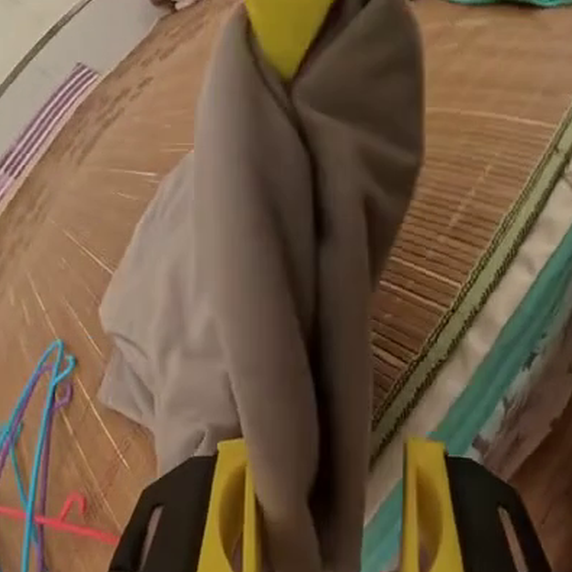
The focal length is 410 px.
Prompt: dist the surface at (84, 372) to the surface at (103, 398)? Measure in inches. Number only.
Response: 2.9

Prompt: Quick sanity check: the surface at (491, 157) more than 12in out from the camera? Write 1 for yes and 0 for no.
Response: 0

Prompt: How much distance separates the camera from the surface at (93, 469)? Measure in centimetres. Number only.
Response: 31.9

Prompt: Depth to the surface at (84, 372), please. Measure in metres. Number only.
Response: 0.407

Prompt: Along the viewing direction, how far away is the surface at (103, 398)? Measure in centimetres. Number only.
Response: 35.2

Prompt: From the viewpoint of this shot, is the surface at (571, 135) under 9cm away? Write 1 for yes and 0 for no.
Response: 0

